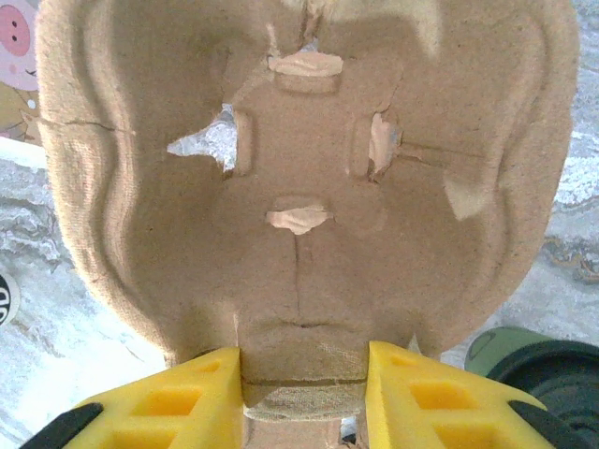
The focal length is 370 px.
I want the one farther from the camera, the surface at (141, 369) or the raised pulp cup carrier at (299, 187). surface at (141, 369)
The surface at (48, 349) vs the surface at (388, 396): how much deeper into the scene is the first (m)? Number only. 0.318
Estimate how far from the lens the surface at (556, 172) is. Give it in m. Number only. 0.078
